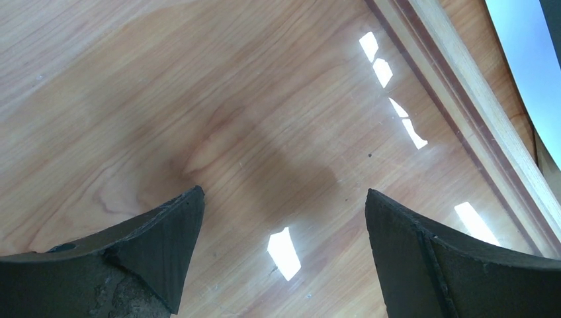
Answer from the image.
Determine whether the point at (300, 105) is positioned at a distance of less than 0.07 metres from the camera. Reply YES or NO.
NO
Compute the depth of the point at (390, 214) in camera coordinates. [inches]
4
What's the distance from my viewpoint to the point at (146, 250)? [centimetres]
9
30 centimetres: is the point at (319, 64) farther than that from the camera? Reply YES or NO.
NO
